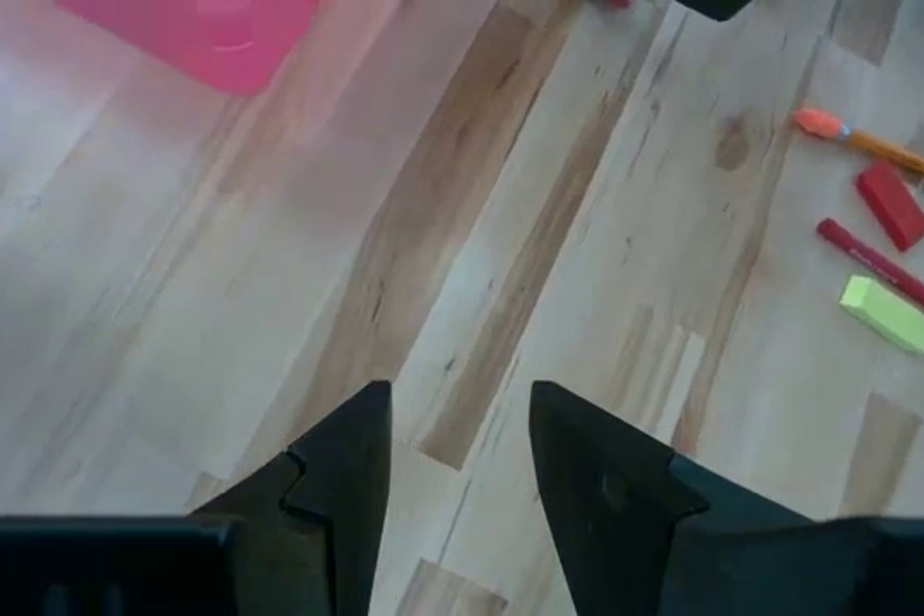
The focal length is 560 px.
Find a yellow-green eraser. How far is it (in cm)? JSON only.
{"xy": [873, 305], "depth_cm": 29.4}
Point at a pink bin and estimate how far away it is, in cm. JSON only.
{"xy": [228, 40], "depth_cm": 22.2}
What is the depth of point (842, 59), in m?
0.33
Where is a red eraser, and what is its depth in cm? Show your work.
Position in the image: (904, 221)
Opposite edges: (868, 169), (917, 240)
Size in the image = √((917 - 868)² + (240 - 169)²) = 86 px
Physical size ≈ 4.8 cm
Depth = focal length × physical size / size in the image = 560 × 4.8 / 86 = 31.3 cm
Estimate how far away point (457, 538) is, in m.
0.25
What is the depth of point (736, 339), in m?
0.28
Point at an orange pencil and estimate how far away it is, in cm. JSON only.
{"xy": [817, 120], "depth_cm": 30.7}
